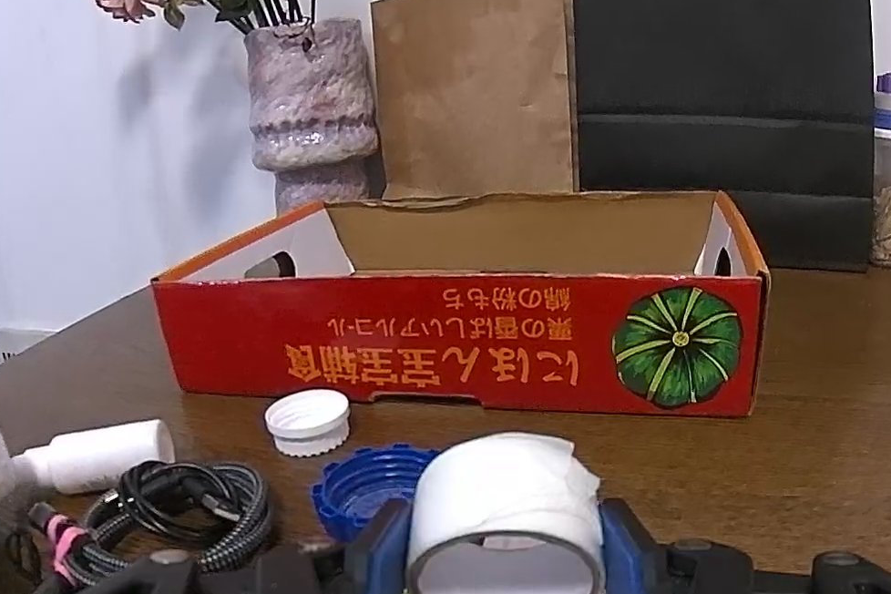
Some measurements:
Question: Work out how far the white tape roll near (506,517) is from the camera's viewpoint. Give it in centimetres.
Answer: From the viewpoint of this photo, the white tape roll near (506,517) is 12.1 centimetres away.

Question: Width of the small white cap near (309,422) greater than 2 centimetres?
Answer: Yes

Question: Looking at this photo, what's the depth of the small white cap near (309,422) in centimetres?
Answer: From the viewpoint of this photo, the small white cap near (309,422) is 29.9 centimetres away.

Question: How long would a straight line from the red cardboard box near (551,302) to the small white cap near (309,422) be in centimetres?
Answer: From the red cardboard box near (551,302) to the small white cap near (309,422) it is 12.2 centimetres.

